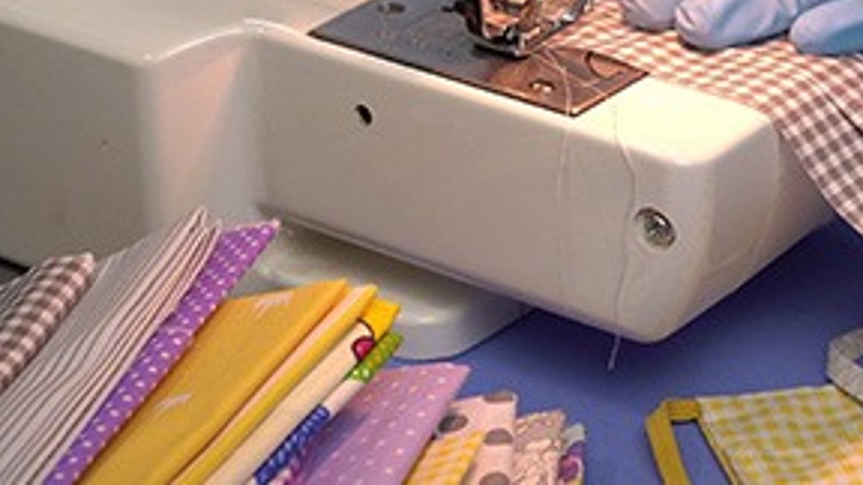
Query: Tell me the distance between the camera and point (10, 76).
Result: 104.7cm
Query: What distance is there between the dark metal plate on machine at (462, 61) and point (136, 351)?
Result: 12.8cm
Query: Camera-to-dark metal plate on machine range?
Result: 100.0cm
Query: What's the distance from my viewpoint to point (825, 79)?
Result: 100.1cm
